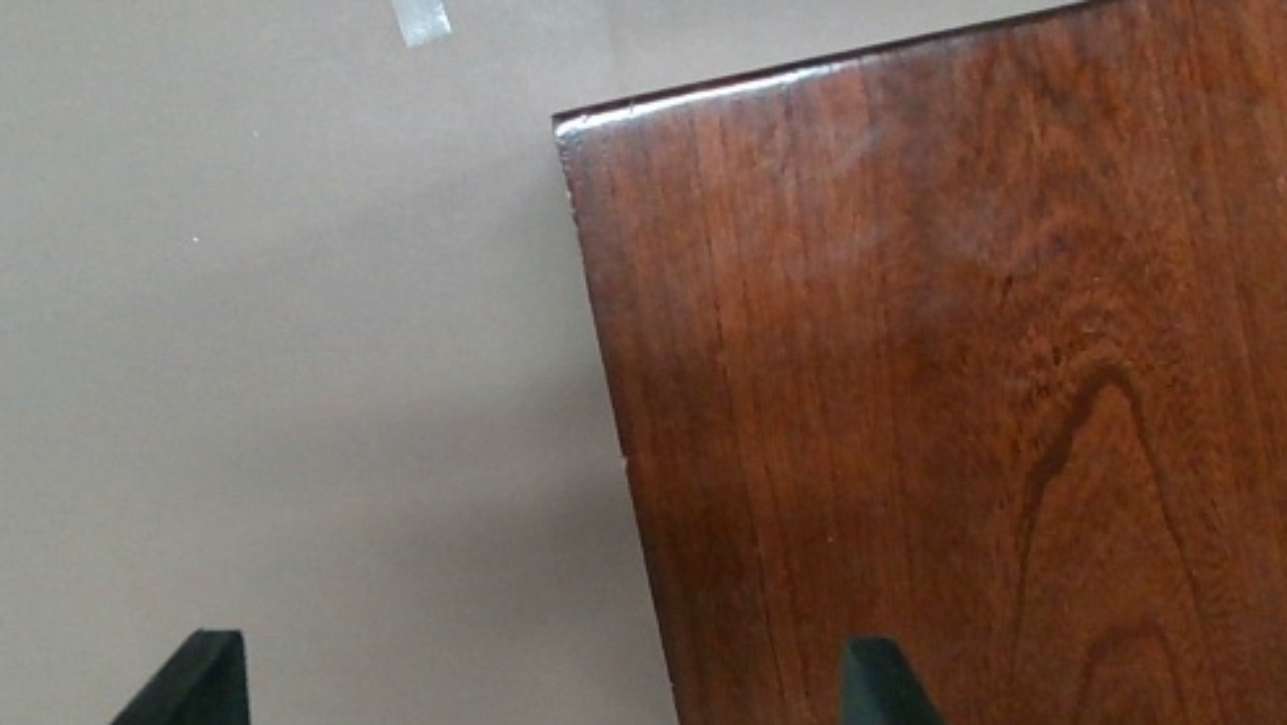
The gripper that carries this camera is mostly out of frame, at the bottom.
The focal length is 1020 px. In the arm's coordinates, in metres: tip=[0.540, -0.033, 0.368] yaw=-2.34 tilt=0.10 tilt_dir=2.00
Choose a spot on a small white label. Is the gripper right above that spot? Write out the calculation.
Small white label: at (417, 1)
Going straight down, the gripper lands at: (568, 315)
Offset right in the picture ≈ -0.075 m
Offset up in the picture ≈ 0.161 m
Picture right, in the arm's axes = (cos(yaw), sin(yaw)) = (cos(-2.34), sin(-2.34)) = (-0.696, -0.718)
Picture up, in the arm's axes = (-sin(yaw), cos(yaw)) = (0.718, -0.696)
Move = offset right × picture right + offset up × picture up = -0.075 × (-0.696, -0.718) + 0.161 × (0.718, -0.696) = (0.168, -0.058) m
Goal = tip + move = (0.540, -0.033) + (0.168, -0.058) = (0.708, -0.091) m
Distance to move = √(0.168² + (-0.058)²) = 0.178 m
Lined up (within 0.02 m)? 0.178 ≥ 0.02, so no
